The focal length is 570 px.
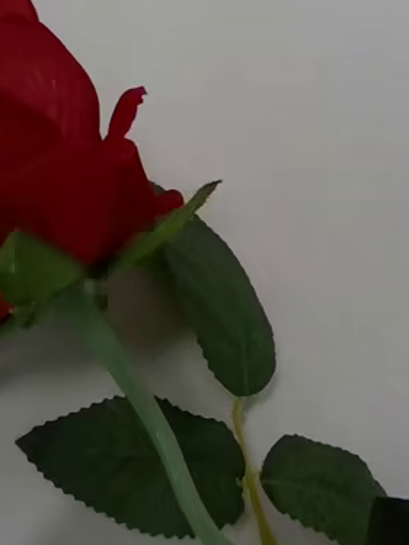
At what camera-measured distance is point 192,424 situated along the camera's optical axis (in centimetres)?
15.2

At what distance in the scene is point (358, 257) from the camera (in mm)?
208

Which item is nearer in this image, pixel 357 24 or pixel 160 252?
pixel 160 252

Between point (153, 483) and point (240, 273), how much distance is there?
0.068m

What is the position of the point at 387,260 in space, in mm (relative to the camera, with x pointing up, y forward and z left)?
(5, 211, -66)

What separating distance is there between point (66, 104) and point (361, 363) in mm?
128

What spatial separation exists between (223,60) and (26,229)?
0.146m

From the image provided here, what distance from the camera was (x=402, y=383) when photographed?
0.193 meters

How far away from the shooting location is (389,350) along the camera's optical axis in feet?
0.643

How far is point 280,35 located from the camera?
9.49 inches

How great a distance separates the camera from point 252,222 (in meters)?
0.198

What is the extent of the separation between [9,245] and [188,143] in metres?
0.110

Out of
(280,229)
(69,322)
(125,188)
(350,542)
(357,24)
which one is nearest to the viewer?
(125,188)

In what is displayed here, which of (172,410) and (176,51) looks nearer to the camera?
(172,410)

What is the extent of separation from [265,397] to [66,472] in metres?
0.062

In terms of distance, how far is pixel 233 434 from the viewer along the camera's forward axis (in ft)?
0.547

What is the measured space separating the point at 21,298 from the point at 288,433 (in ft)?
0.318

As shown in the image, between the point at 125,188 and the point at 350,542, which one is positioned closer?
the point at 125,188

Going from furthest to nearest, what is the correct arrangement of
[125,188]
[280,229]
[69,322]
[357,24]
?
[357,24] > [280,229] > [69,322] > [125,188]

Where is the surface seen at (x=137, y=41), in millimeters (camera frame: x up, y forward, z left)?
(89, 214, 26)

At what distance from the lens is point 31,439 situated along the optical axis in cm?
14.8

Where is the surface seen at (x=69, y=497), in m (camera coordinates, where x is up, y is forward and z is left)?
(-0.057, 0.147, 0.035)

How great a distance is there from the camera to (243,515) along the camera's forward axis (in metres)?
0.159
